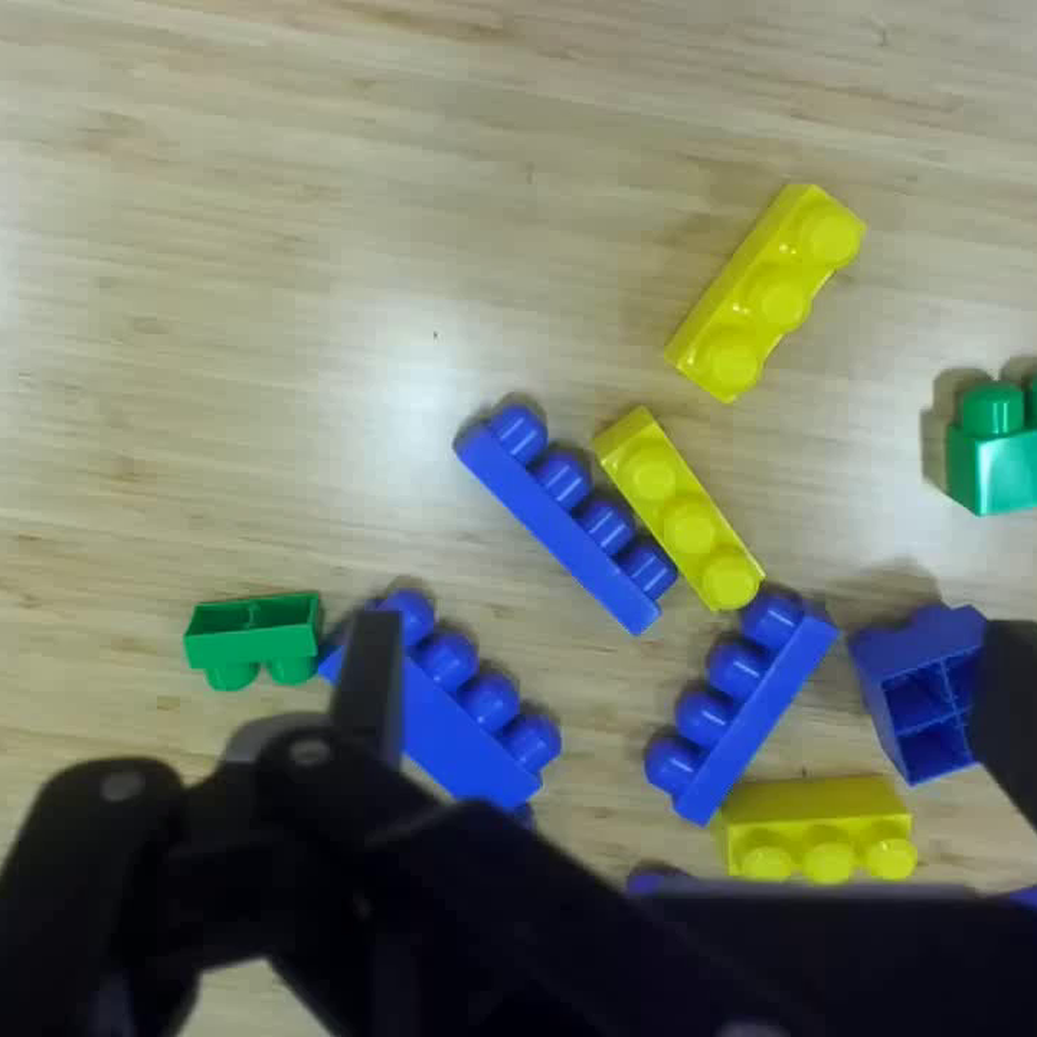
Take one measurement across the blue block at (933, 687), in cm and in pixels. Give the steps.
Actual size ≈ 7.8 cm
Endpoints: (909, 617), (962, 770)
Size in the image = √((962 − 909)² + (770 − 617)²) = 162 px
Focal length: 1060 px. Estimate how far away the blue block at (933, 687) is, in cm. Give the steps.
Distance from the camera = focal length × actual size / size in the image = 1060 × 7.8 / 162 = 51.0 cm
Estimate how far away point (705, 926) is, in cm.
8.8
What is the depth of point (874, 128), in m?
0.47
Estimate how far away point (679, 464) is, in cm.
49.6
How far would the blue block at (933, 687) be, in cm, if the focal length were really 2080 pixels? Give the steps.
Distance from the camera = focal length × actual size / size in the image = 2080 × 7.8 / 162 = 100.1 cm
